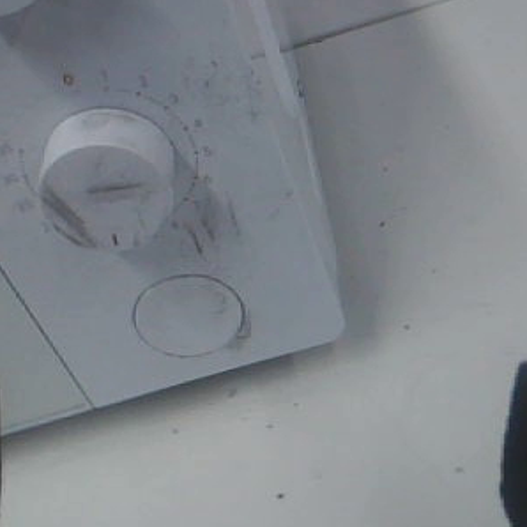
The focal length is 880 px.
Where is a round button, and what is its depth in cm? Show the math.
Position in the image: (186, 315)
Opposite edges: (133, 317), (244, 317)
Apparent span = 244 - 133 = 111 px
True span ≈ 3.5 cm
Distance = focal length · true span / apparent span = 880 · 3.5 / 111 = 27.7 cm
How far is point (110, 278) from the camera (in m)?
0.27
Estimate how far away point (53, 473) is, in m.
0.30
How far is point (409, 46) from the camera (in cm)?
47.6
